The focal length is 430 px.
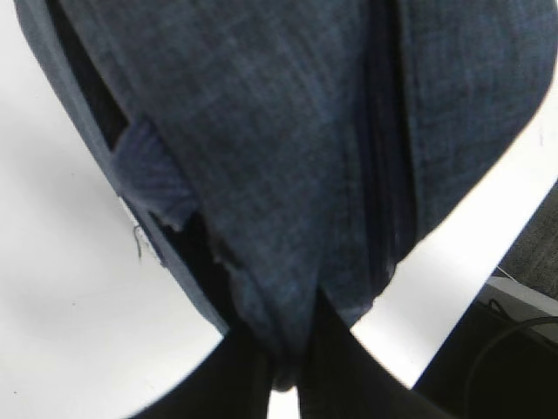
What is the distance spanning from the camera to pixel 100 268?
0.736ft

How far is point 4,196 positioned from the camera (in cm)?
22.8

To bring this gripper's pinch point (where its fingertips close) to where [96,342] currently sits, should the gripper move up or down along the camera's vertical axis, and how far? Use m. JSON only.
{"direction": "down", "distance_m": 0.040}

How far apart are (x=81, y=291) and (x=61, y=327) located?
0.065 feet

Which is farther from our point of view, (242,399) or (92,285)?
(92,285)

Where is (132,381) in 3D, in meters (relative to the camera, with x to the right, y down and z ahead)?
(-0.074, 0.095, 0.220)

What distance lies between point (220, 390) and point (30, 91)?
0.231m

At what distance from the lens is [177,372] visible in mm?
219

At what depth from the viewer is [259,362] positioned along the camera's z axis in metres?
0.079

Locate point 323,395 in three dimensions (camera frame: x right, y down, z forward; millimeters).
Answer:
(7, 33, 70)

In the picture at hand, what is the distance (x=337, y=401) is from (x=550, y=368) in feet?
2.011

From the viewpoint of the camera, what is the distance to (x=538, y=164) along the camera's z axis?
255 mm

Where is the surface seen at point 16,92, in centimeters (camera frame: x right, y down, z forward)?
(-14.5, -5.6, 23.8)

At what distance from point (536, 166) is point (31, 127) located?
28.7cm

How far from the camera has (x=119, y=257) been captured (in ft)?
0.741

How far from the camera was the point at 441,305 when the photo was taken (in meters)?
0.238

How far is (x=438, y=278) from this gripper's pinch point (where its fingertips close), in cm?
14.8

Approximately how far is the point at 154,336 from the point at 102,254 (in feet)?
0.167

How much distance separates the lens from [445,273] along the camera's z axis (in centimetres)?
24.1

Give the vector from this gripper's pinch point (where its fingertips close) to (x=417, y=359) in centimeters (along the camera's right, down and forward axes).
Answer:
(7.1, 5.2, 11.0)

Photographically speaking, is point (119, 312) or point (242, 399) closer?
point (242, 399)

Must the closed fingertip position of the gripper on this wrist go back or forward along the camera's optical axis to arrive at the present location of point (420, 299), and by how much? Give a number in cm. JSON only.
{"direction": "forward", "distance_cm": 11.7}

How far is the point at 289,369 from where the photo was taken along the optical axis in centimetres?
9.1

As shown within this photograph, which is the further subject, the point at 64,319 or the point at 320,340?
the point at 64,319

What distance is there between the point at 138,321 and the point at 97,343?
0.075 feet
